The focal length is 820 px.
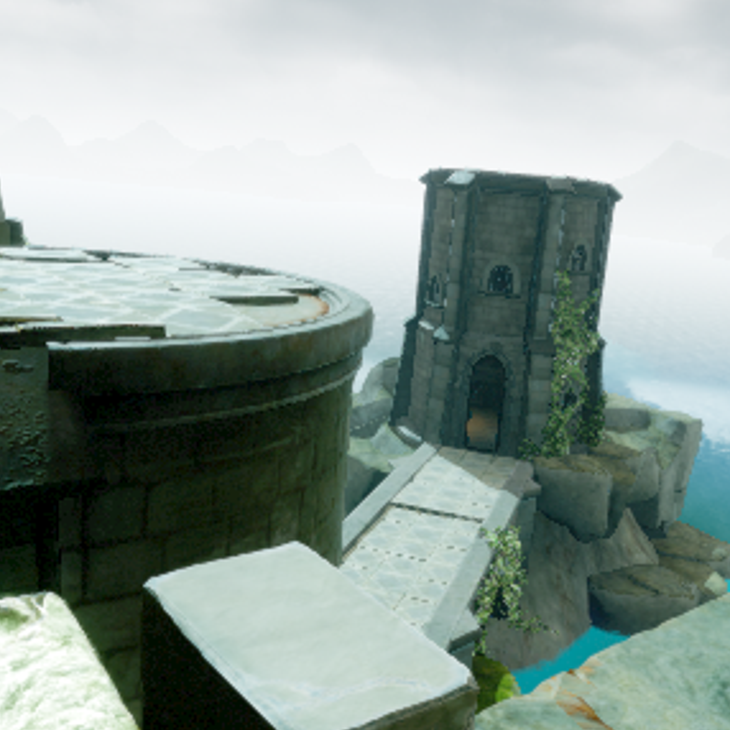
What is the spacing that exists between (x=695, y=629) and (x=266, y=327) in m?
4.02

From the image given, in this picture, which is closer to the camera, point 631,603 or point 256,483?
point 256,483

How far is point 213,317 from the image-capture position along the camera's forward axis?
249 inches

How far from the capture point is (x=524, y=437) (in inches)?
1116

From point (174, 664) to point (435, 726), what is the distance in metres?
0.50

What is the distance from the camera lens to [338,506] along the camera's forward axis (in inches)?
296

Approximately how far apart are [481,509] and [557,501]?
4603mm

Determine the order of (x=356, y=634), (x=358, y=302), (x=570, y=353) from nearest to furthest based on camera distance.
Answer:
(x=356, y=634) < (x=358, y=302) < (x=570, y=353)

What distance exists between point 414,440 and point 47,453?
26.3 m

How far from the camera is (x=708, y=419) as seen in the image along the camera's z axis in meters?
75.4

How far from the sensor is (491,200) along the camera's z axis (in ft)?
91.8

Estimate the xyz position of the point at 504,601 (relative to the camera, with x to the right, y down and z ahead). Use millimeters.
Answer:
(4362, 7209, 24843)

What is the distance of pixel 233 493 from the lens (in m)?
5.91

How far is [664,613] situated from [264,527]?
24.1 meters

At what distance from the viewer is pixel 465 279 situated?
28.6 m

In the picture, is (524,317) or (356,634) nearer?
(356,634)

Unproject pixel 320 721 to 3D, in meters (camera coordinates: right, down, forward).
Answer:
(-0.06, 0.53, 1.24)

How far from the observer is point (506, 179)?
2735 cm

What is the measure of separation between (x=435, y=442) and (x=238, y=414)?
2415 centimetres

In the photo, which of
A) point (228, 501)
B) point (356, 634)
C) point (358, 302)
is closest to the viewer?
point (356, 634)

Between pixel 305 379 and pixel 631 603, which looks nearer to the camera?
pixel 305 379

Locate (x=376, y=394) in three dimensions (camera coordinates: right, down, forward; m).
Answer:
(0.67, 1.26, 35.97)

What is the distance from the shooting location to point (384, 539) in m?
21.7
